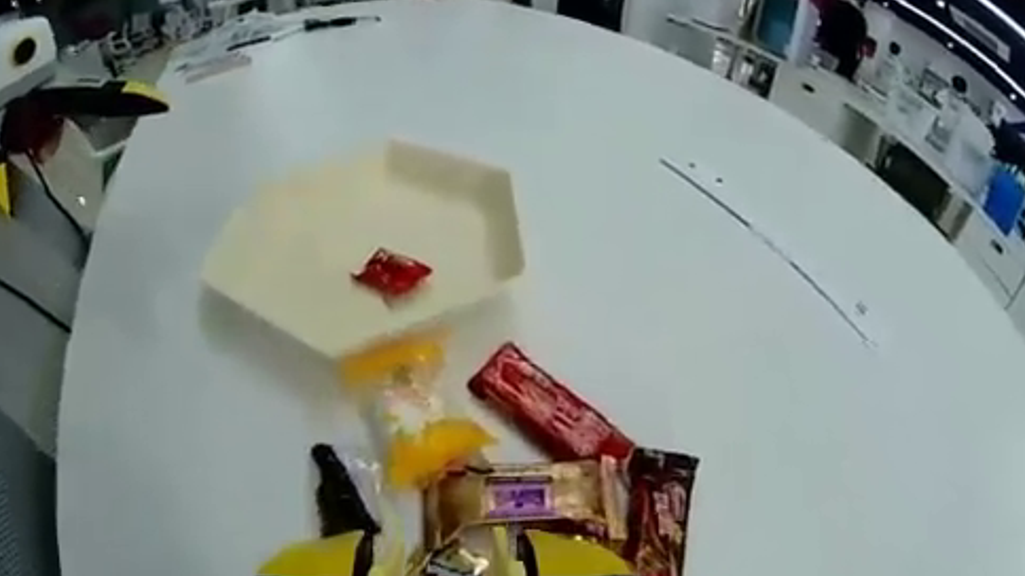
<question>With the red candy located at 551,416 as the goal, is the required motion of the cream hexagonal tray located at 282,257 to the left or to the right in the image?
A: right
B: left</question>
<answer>A</answer>
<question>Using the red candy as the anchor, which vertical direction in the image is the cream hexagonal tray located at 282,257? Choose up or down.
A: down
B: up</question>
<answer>B</answer>
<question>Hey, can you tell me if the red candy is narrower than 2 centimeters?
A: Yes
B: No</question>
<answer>B</answer>
